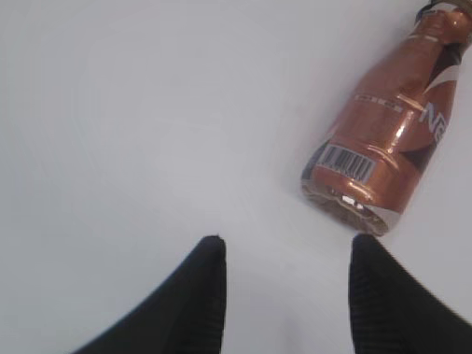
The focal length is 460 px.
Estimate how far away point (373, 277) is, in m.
0.094
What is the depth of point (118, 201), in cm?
27.2
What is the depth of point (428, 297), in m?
0.087
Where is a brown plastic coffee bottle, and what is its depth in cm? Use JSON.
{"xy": [361, 177], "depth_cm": 22.6}
